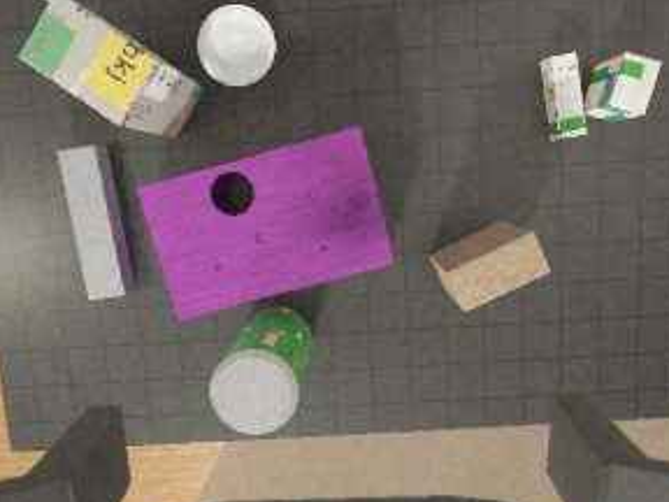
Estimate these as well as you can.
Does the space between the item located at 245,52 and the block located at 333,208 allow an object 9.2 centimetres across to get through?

No.

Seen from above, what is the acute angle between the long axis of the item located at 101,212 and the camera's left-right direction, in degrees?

82°.

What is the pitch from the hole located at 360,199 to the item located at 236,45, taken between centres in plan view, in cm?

13.9 centimetres.

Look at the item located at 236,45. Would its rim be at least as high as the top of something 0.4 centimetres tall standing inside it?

Yes.

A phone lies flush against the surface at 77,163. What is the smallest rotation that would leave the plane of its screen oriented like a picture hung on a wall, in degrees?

90°.

